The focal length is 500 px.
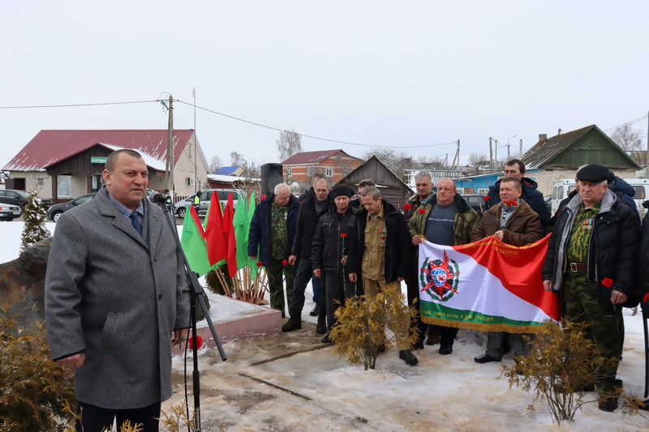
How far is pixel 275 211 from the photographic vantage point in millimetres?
6781

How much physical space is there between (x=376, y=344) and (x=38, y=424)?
2884 mm

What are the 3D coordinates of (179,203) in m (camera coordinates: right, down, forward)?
(-7.34, -0.62, 25.55)

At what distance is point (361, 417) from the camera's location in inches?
145

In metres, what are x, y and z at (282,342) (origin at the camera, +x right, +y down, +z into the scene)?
(-0.48, 1.45, 5.78)

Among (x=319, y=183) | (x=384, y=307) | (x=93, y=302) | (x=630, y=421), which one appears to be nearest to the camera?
(x=93, y=302)

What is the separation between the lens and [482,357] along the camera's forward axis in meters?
5.05

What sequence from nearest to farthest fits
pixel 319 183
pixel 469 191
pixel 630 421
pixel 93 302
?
1. pixel 93 302
2. pixel 630 421
3. pixel 319 183
4. pixel 469 191

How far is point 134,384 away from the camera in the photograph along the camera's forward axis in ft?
7.89

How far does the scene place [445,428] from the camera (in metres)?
3.53

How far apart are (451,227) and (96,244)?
13.0 ft

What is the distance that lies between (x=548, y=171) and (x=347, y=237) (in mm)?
27903

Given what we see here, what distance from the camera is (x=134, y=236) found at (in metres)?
2.42

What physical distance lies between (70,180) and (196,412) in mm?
35322

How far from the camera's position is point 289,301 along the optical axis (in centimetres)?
683

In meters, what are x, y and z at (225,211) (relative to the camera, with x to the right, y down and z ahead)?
(-1.46, -0.06, 7.41)

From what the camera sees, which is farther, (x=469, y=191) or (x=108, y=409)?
(x=469, y=191)

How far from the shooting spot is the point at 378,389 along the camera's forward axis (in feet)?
14.1

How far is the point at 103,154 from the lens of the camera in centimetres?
3222

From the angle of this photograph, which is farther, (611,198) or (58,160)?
(58,160)

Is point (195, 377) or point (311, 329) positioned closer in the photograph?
point (195, 377)

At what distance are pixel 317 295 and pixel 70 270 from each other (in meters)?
5.28

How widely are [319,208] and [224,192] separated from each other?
20234mm
